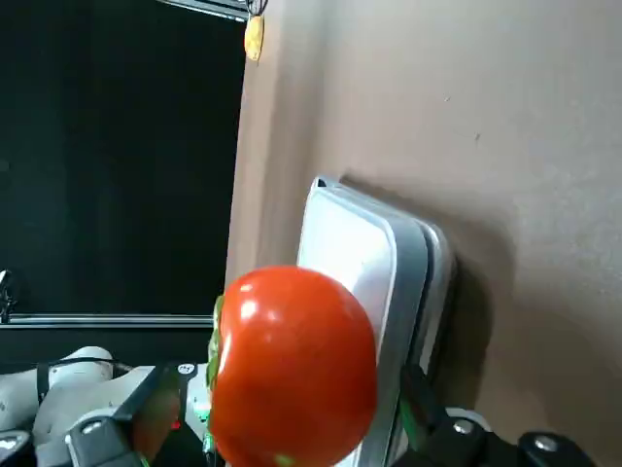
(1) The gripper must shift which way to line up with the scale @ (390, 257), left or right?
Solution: right
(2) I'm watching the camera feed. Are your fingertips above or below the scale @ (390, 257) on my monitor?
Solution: below
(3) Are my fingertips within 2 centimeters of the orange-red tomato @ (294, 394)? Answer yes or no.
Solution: no
